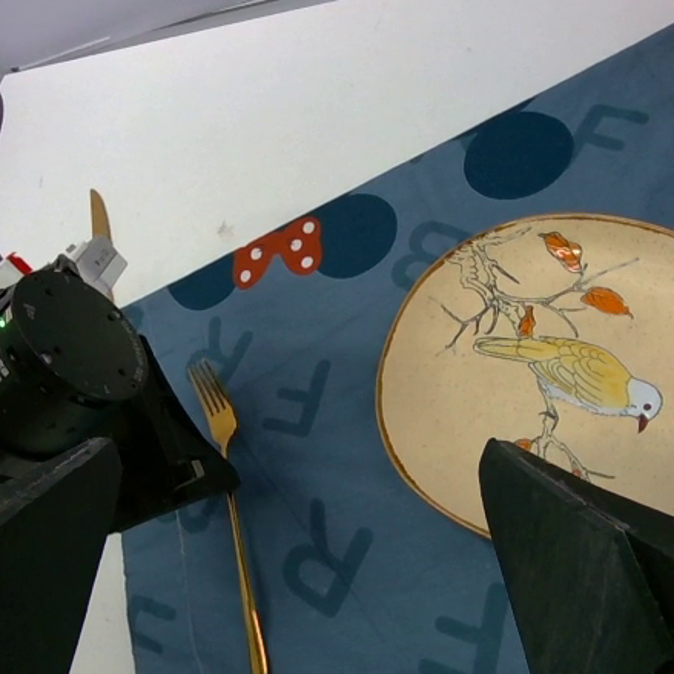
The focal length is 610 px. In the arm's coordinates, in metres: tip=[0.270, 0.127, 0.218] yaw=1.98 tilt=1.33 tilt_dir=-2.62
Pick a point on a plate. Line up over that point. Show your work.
Plate: pixel (596, 341)
Where the gripper would land: (473, 563)
Gap right in the image ≈ 0.083 m
Gap up in the image ≈ 0.112 m
Image right, in the arm's axes = (cos(yaw), sin(yaw)) = (cos(1.98), sin(1.98)) = (-0.398, 0.917)
Image up, in the arm's axes = (-sin(yaw), cos(yaw)) = (-0.917, -0.398)
Move = gap right × image right + gap up × image up = 0.083 × (-0.398, 0.917) + 0.112 × (-0.917, -0.398) = (-0.136, 0.032) m
Goal = tip + move = (0.270, 0.127) + (-0.136, 0.032) = (0.134, 0.159) m
Distance to move = √((-0.136)² + 0.032²) = 0.140 m
Lined up before the move (within 0.02 m)? 0.140 ≥ 0.02, so no
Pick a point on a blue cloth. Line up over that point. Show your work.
Blue cloth: pixel (387, 621)
Where the gripper would land: (473, 563)
Gap right in the image ≈ -0.050 m
Gap up in the image ≈ -0.027 m
Image right, in the arm's axes = (cos(yaw), sin(yaw)) = (cos(1.98), sin(1.98)) = (-0.398, 0.917)
Image up, in the arm's axes = (-sin(yaw), cos(yaw)) = (-0.917, -0.398)
Move = gap right × image right + gap up × image up = -0.050 × (-0.398, 0.917) + (-0.027) × (-0.917, -0.398) = (0.045, -0.035) m
Goal = tip + move = (0.270, 0.127) + (0.045, -0.035) = (0.315, 0.092) m
Distance to move = √(0.045² + (-0.035)²) = 0.057 m
Lined up before the move (within 0.02 m)? 0.057 ≥ 0.02, so no
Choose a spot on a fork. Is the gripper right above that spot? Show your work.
Fork: pixel (211, 390)
Where the gripper would land: (473, 563)
Gap right in the image ≈ -0.172 m
Gap up in the image ≈ 0.131 m
Image right, in the arm's axes = (cos(yaw), sin(yaw)) = (cos(1.98), sin(1.98)) = (-0.398, 0.917)
Image up, in the arm's axes = (-sin(yaw), cos(yaw)) = (-0.917, -0.398)
Move = gap right × image right + gap up × image up = -0.172 × (-0.398, 0.917) + 0.131 × (-0.917, -0.398) = (-0.052, -0.210) m
Goal = tip + move = (0.270, 0.127) + (-0.052, -0.210) = (0.218, -0.083) m
Distance to move = √((-0.052)² + (-0.210)²) = 0.216 m
Lined up (within 0.02 m)? 0.216 ≥ 0.02, so no
